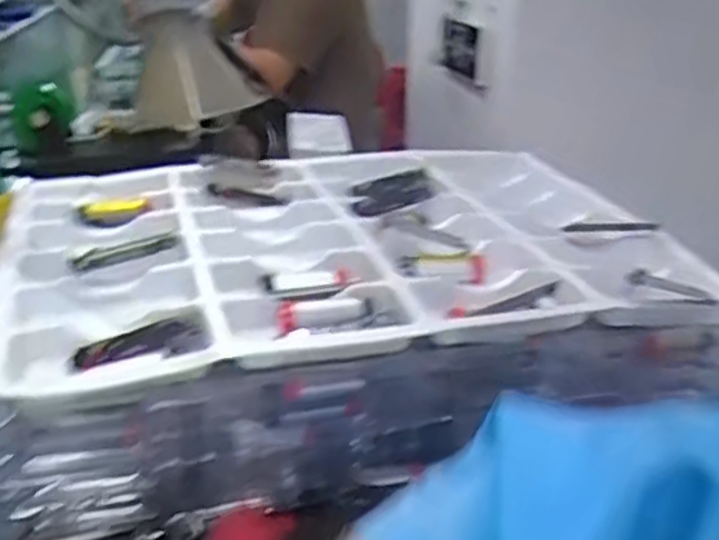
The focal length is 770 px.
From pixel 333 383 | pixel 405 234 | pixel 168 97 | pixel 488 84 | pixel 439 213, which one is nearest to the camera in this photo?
pixel 333 383

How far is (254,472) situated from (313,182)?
286mm

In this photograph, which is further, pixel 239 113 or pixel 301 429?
pixel 239 113

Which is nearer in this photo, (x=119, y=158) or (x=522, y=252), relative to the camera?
(x=522, y=252)

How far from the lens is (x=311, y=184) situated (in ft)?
2.087

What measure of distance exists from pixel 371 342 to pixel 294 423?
0.062 meters

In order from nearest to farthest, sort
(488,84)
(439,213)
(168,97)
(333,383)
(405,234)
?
(333,383), (405,234), (439,213), (168,97), (488,84)

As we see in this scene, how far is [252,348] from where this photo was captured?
396 mm

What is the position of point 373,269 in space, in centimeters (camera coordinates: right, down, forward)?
(0.9, 0.0, 48.4)

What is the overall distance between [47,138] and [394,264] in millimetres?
595

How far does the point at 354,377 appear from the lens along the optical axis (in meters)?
0.420

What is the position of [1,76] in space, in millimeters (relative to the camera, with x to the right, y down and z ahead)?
(-1180, -637, 2515)

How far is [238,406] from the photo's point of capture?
1.329 ft

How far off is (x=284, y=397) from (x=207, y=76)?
1.989ft

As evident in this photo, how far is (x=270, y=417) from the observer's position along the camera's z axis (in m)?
0.415

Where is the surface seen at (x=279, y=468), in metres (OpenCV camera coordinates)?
(-0.044, 0.109, 0.425)

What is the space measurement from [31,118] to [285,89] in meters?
0.815

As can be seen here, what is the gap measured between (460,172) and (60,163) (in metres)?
0.521

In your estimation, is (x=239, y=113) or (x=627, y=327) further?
(x=239, y=113)

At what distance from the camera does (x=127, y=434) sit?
15.38 inches

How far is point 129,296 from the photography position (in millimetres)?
454

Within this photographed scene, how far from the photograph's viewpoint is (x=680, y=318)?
18.63 inches

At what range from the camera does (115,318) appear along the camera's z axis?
44.1 cm
